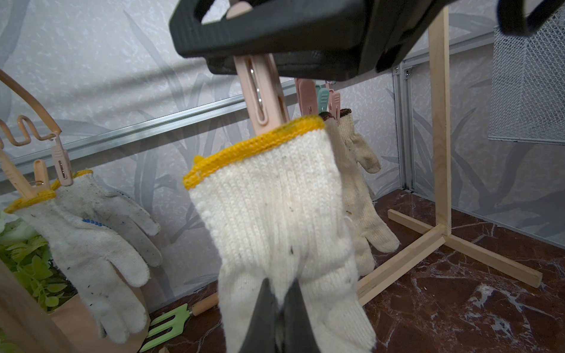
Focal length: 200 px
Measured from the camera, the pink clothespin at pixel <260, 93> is 9.3 centimeters away.
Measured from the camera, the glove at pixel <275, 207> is 9.3 centimeters away.
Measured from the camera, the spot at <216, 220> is 9.4 centimeters away.
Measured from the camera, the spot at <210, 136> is 48.8 centimeters away.
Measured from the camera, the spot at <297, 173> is 9.3 centimeters away.
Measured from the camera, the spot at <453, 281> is 36.5 centimeters away.
